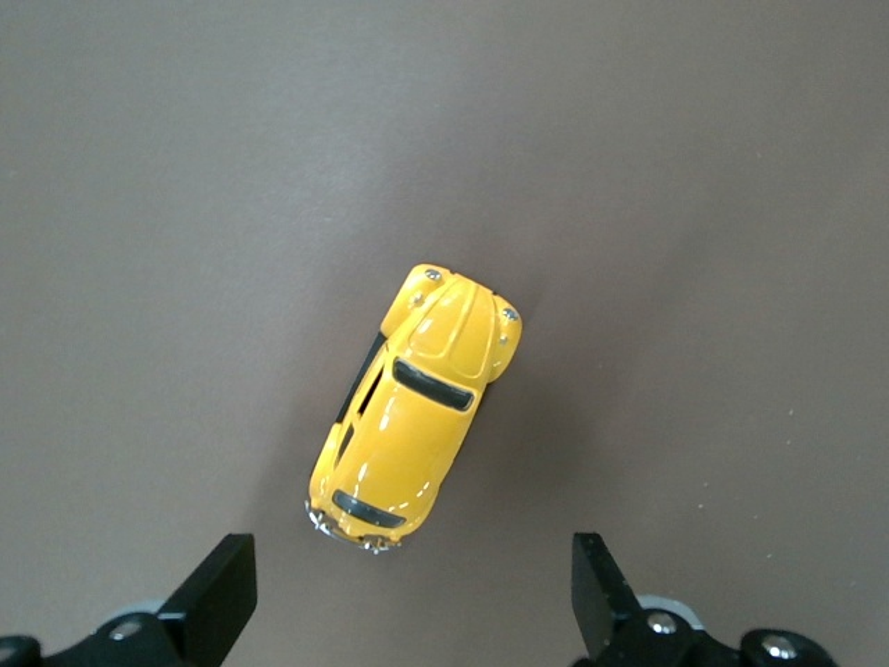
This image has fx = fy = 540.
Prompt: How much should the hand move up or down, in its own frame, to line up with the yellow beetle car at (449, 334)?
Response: The up/down move of the end effector in its own frame that lines it up with the yellow beetle car at (449, 334) is 2.4 inches up.

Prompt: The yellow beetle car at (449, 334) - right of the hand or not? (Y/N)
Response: Y

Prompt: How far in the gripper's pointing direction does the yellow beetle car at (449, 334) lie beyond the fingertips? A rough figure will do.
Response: Measured along the approach axis, the fingertips are short of the yellow beetle car at (449, 334) by 1 inch.

